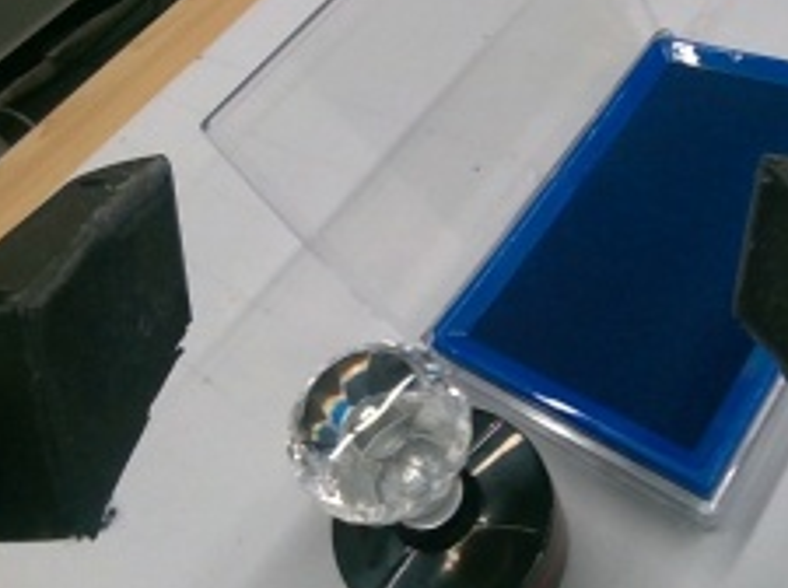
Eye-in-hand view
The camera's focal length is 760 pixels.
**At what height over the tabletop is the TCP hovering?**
About 10.7 cm.

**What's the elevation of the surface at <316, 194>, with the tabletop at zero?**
About 5.5 cm.

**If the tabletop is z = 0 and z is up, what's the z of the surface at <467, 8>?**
About 5.8 cm.

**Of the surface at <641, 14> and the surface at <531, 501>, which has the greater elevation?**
The surface at <531, 501>.

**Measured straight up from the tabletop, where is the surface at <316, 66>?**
About 8.0 cm.

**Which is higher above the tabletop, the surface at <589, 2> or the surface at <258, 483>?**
The surface at <589, 2>.

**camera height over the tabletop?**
About 18.7 cm.

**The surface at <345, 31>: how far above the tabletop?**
About 8.1 cm.

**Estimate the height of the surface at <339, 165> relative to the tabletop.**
About 5.3 cm.

